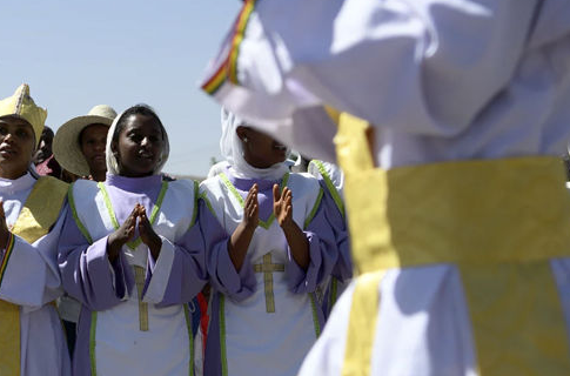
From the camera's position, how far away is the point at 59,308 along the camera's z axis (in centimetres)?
711

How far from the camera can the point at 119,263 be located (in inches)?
244

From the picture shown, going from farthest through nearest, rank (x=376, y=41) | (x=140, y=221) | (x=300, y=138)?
(x=140, y=221) → (x=300, y=138) → (x=376, y=41)

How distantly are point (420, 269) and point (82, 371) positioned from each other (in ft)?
14.3

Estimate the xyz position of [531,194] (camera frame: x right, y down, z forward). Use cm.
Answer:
(44, 1, 221)

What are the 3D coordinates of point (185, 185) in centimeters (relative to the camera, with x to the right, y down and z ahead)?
(-54, -2, 656)

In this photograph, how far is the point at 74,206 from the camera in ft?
21.4

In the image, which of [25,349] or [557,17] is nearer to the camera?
[557,17]

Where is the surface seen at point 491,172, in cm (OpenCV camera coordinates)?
(36, -3, 217)

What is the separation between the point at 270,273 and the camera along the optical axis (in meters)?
6.46

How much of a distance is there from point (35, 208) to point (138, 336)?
0.94 meters

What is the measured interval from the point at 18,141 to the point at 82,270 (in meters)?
0.95

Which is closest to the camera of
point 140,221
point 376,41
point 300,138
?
point 376,41

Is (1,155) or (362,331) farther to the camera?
(1,155)

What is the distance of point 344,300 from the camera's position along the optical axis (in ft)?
7.76

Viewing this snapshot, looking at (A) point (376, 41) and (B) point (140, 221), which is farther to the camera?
(B) point (140, 221)

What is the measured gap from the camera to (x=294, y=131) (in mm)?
2463

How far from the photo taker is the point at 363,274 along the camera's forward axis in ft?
7.64

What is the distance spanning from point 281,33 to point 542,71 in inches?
19.2

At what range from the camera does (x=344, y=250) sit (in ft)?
21.7

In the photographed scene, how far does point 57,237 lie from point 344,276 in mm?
1597

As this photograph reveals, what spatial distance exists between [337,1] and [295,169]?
6.83m

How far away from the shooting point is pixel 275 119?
7.72 ft
